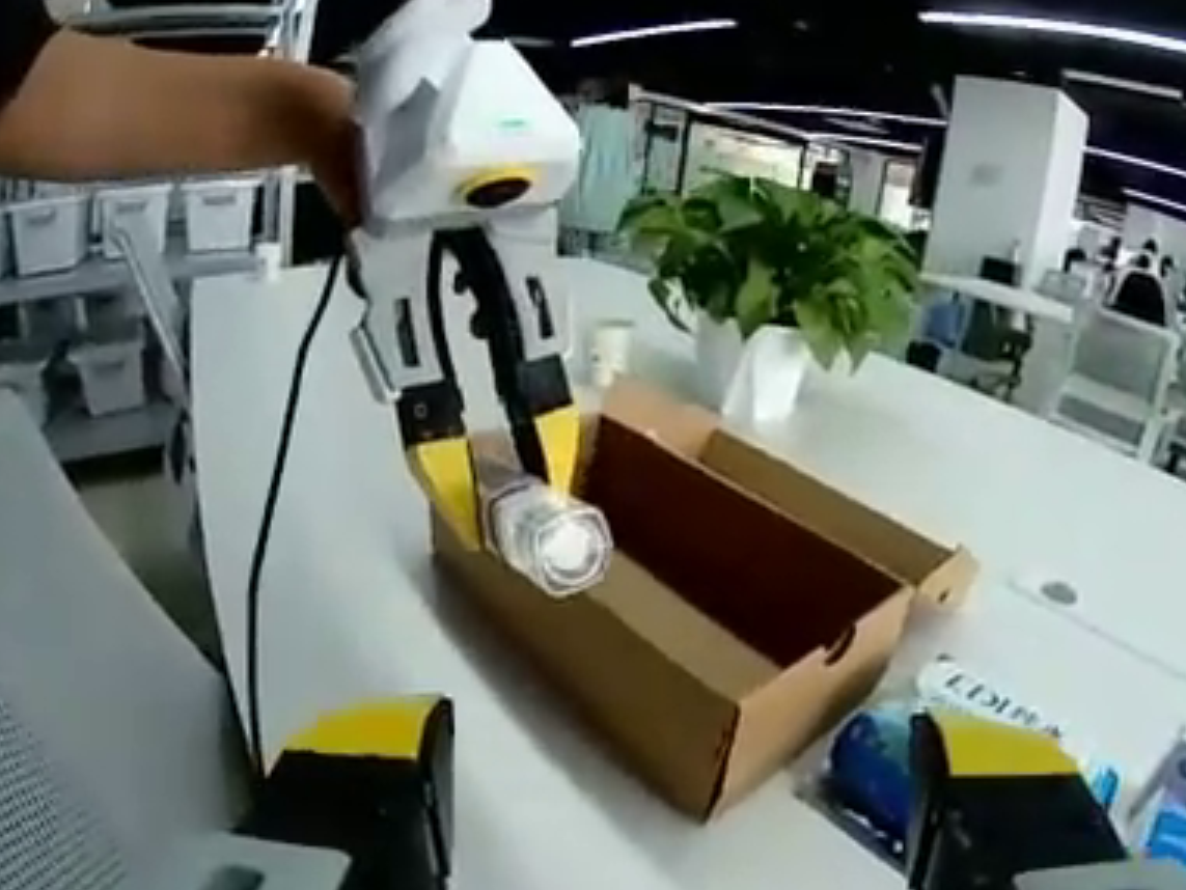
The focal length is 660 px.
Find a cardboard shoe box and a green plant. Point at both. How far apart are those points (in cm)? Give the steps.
Cardboard shoe box: at (739, 627), depth ≈ 43.3 cm
Green plant: at (754, 253), depth ≈ 73.1 cm
Offset across the image ≈ 32.8 cm
Depth offset = 73.1 - 43.3 = 29.8 cm
Straight-line distance = √(offset across the image² + depth offset²) = √(32.8² + 29.8²) = 44.3 cm
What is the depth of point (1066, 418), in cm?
232.9
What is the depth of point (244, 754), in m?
0.263
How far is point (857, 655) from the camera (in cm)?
32.1
